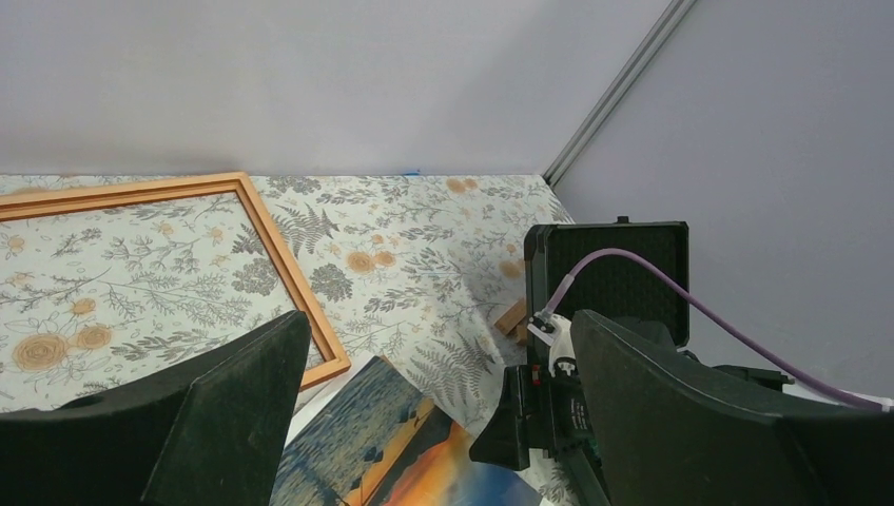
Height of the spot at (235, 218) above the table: 0.000 m
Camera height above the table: 0.505 m
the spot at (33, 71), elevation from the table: 0.142 m
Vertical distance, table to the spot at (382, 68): 0.198 m
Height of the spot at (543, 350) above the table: 0.150 m
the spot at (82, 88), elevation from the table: 0.126 m
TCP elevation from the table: 0.390 m
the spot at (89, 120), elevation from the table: 0.084 m
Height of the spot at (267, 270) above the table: 0.000 m
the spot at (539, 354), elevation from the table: 0.145 m
